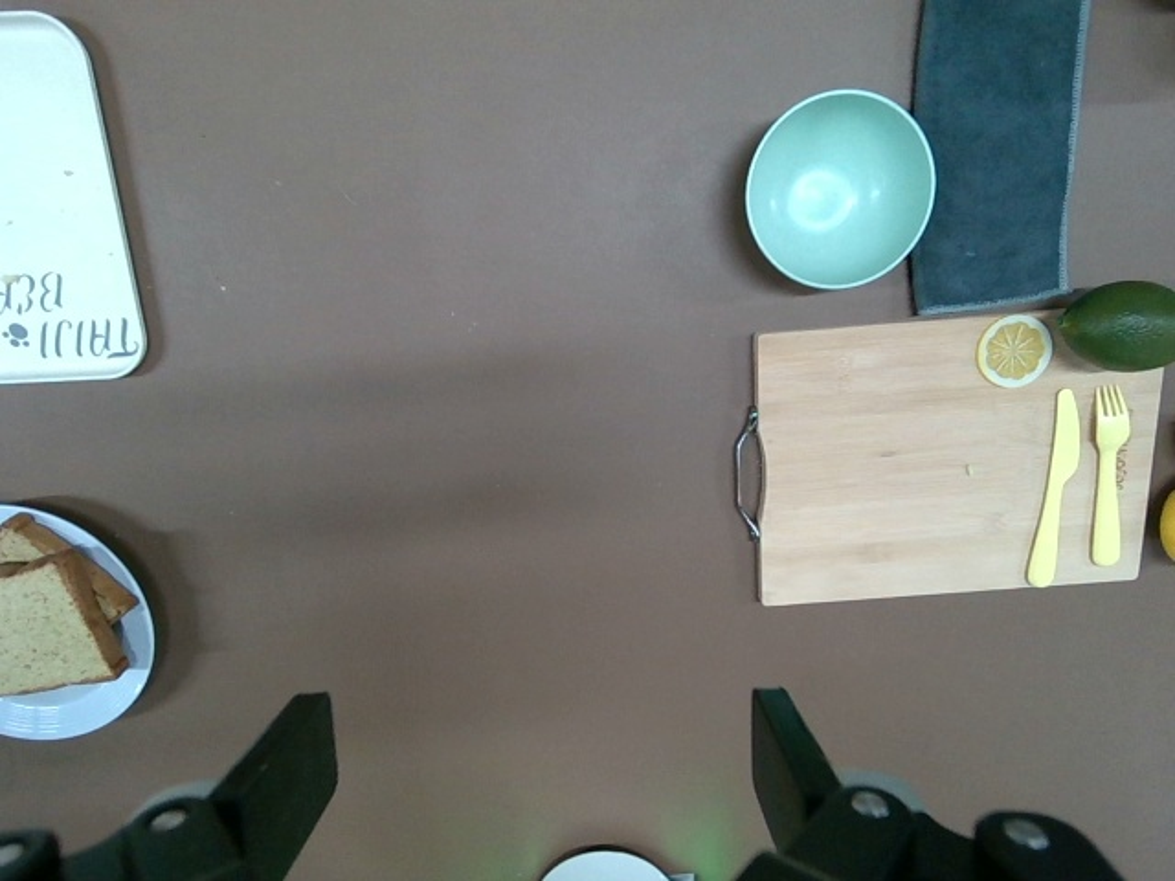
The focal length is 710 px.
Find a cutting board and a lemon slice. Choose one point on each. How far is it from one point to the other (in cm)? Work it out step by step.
Cutting board: at (907, 467), depth ≈ 58.7 cm
Lemon slice: at (1014, 353), depth ≈ 56.1 cm
Difference in the image plane ≈ 11.8 cm
Depth difference = 58.7 − 56.1 = 2.6 cm
Distance = √(difference in the image plane² + depth difference²) = √(11.8² + 2.6²) = 12.1 cm
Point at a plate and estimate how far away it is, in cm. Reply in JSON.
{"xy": [70, 711], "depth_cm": 62.8}
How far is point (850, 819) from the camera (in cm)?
10.0
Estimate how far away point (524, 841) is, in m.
0.691
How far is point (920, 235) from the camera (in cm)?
54.9
